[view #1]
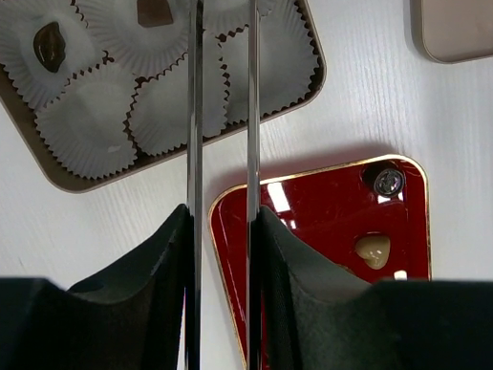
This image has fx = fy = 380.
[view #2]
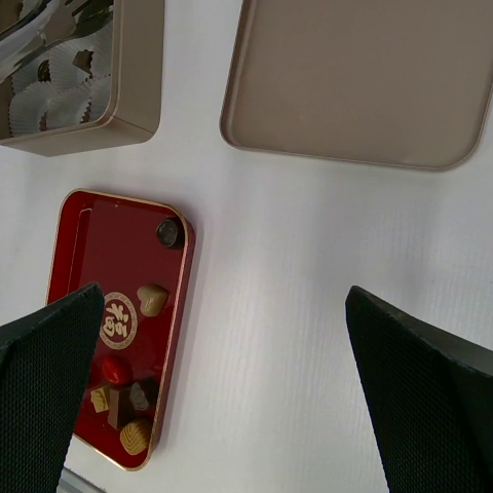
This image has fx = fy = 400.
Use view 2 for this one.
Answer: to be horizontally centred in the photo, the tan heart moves right.
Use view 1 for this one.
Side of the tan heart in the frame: right.
